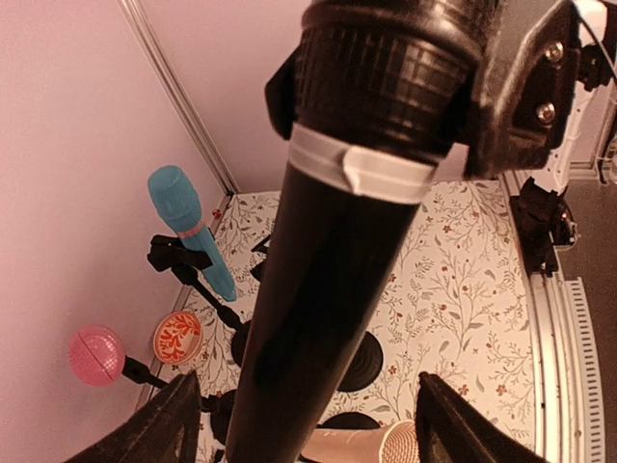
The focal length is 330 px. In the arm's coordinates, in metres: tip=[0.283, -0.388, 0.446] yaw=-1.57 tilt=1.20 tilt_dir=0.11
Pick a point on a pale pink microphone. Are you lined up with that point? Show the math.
Pale pink microphone: pixel (390, 444)
Going straight down, the gripper lands at: (306, 393)
Gap right in the image ≈ 0.020 m
Gap up in the image ≈ -0.010 m
Image right, in the arm's axes = (cos(yaw), sin(yaw)) = (cos(-1.57), sin(-1.57)) = (0.001, -1.000)
Image up, in the arm's axes = (-sin(yaw), cos(yaw)) = (1.000, 0.001)
Move = gap right · image right + gap up · image up = 0.020 · (0.001, -1.000) + (-0.010) · (1.000, 0.001) = (-0.010, -0.020) m
New position = tip + move = (0.283, -0.388) + (-0.010, -0.020) = (0.273, -0.408) m
Distance to move = √((-0.010)² + (-0.020)²) = 0.022 m
Lined up (within 0.02 m)? 0.022 ≥ 0.02, so no
